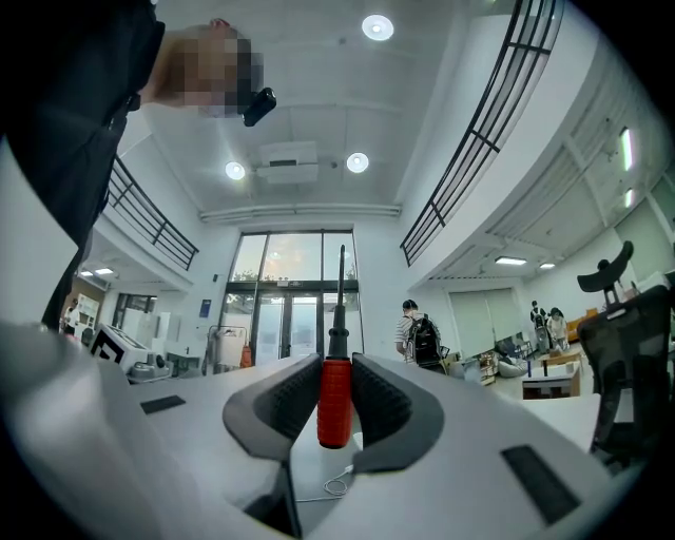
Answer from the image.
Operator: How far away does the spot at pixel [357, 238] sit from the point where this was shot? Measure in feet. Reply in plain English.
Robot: Relative to the camera, the spot at pixel [357, 238] sits at a depth of 14.5 feet.
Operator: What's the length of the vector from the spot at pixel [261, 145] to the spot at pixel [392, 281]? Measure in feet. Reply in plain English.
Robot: As the crow flies, the spot at pixel [261, 145] to the spot at pixel [392, 281] is 16.4 feet.
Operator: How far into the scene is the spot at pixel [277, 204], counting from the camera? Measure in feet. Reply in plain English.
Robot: The spot at pixel [277, 204] sits 14.6 feet from the camera.
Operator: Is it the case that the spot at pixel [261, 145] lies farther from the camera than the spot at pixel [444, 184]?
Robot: yes
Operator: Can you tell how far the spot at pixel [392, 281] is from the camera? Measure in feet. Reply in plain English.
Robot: The estimated depth of the spot at pixel [392, 281] from the camera is 12.9 feet.
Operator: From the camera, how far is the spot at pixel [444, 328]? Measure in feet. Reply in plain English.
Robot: In camera coordinates, the spot at pixel [444, 328] has a depth of 11.3 feet.
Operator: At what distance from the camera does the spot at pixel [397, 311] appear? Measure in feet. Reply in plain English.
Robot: Looking through the camera, the spot at pixel [397, 311] is about 11.8 feet away.
